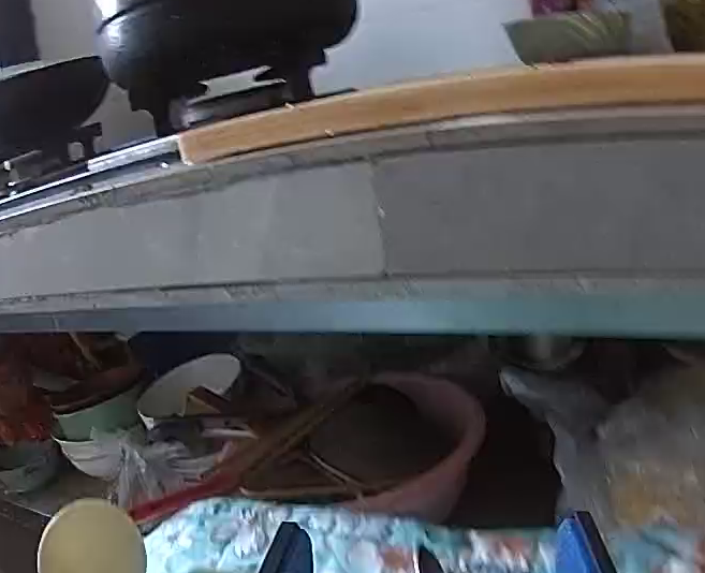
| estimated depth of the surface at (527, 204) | 267 mm |
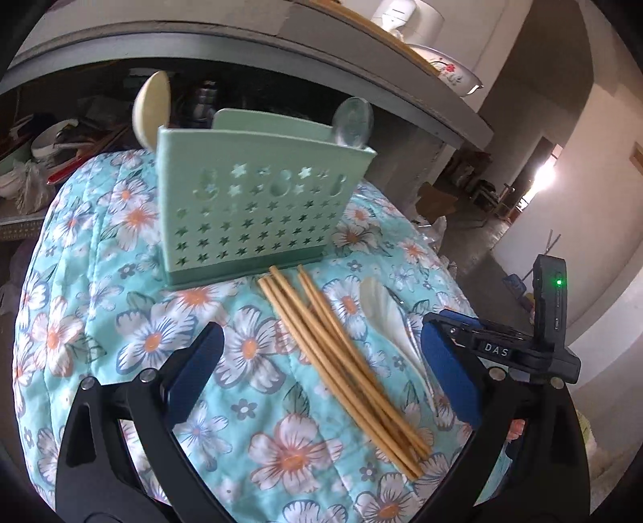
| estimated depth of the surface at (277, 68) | 282 mm |
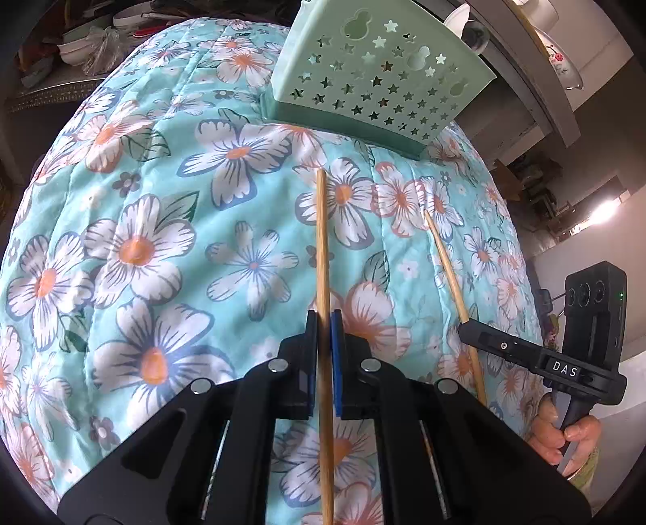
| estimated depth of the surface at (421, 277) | 176 mm |
